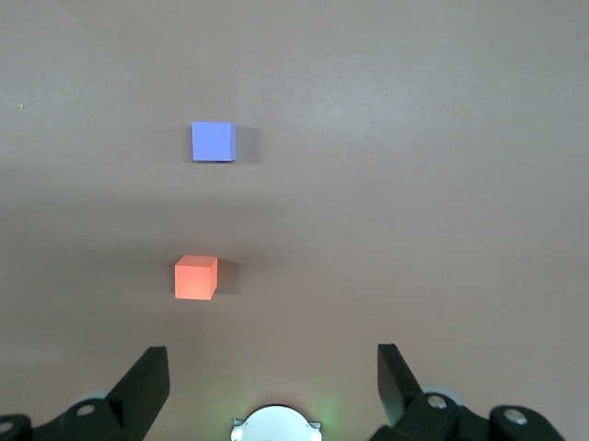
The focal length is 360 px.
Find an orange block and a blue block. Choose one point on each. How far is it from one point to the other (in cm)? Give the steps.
Orange block: at (195, 271), depth ≈ 61.2 cm
Blue block: at (213, 138), depth ≈ 56.7 cm
Offset in the image plane ≈ 22.3 cm
Depth offset = 61.2 - 56.7 = 4.5 cm
Total distance = sqrt(offset in the image plane^2 + depth offset^2) = sqrt(22.3^2 + 4.5^2) = 22.7 cm
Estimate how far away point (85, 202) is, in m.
0.642
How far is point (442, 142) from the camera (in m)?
0.622
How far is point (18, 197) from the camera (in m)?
0.639
